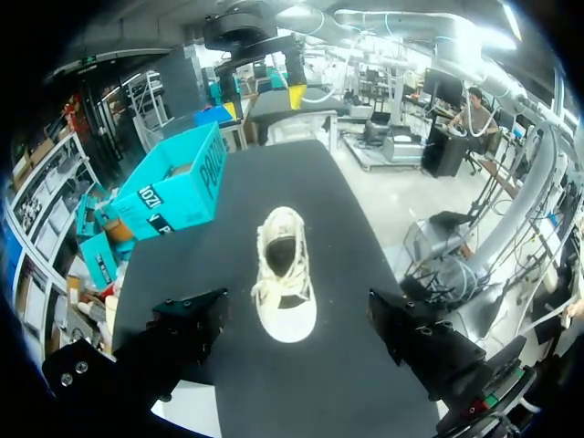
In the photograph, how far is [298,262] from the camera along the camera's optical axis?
282 millimetres

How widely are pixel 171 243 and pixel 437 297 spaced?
123.7cm

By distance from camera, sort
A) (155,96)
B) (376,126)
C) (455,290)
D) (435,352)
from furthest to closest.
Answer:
1. (155,96)
2. (376,126)
3. (455,290)
4. (435,352)

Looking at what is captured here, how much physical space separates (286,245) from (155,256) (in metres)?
0.377

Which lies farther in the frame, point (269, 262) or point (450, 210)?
point (450, 210)

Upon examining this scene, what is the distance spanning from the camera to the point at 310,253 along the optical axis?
393 millimetres

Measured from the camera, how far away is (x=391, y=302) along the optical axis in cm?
7.8

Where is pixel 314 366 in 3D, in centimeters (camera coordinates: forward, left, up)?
(24.6, -2.6, -22.4)

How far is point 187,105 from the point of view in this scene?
1.257 m

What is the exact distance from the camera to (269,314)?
26.0 cm

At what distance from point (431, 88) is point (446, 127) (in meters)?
0.471

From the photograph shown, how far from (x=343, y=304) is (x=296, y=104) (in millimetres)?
324

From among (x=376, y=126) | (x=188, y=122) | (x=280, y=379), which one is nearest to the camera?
(x=280, y=379)

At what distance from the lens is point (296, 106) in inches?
8.65

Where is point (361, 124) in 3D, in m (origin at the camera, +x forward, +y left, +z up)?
(2.666, -1.023, 1.606)

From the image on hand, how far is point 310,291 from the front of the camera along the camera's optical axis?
0.287 metres

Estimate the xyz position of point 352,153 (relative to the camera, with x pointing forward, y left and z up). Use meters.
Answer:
(2.032, -0.625, 0.811)

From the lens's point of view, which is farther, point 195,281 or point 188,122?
point 188,122

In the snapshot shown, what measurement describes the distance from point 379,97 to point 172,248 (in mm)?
3806

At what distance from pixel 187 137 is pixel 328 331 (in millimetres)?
803

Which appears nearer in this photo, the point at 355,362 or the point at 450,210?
the point at 355,362

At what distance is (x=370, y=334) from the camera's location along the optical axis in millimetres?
271

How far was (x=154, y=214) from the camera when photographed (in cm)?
40.5
